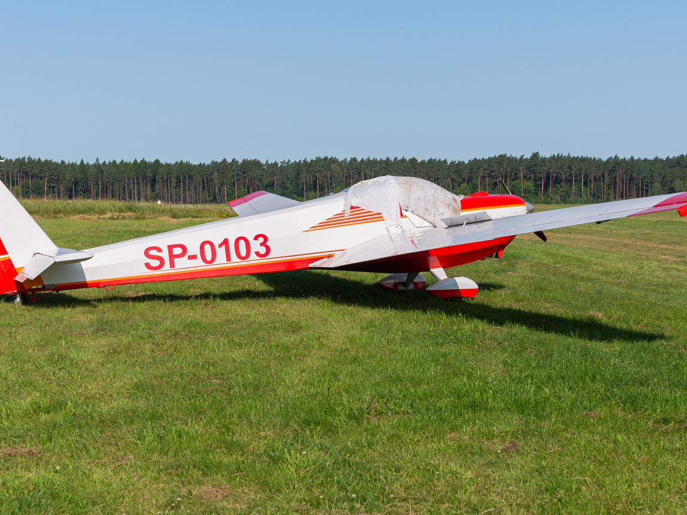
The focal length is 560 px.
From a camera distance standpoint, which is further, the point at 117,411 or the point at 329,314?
the point at 329,314

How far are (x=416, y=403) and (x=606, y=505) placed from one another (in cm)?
188

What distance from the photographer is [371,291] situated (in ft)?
37.5

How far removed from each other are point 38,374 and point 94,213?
29.3m

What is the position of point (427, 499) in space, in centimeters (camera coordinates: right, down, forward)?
(54, 155, 360)

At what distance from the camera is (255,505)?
138 inches

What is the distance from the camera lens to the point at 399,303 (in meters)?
10.1

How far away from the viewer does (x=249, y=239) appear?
31.8ft

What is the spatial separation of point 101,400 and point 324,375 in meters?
2.17

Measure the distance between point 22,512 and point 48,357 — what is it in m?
3.34

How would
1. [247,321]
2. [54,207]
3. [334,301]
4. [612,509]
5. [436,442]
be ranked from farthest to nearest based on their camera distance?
[54,207] > [334,301] > [247,321] > [436,442] > [612,509]

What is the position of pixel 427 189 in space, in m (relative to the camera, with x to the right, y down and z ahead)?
(1.60, -1.30, 10.59)

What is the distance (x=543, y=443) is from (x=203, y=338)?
4.56m

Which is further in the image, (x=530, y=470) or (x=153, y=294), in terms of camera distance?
(x=153, y=294)

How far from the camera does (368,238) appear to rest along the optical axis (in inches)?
405

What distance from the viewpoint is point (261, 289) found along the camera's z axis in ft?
37.4

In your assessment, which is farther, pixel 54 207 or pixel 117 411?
pixel 54 207

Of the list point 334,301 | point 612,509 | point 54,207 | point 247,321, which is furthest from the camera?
point 54,207

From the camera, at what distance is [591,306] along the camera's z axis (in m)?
9.69

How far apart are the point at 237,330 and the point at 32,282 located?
12.3 ft

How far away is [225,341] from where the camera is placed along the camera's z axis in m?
7.20

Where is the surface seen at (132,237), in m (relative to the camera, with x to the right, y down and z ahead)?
(-7.89, -0.74, 20.71)

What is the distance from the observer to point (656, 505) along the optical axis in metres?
3.50
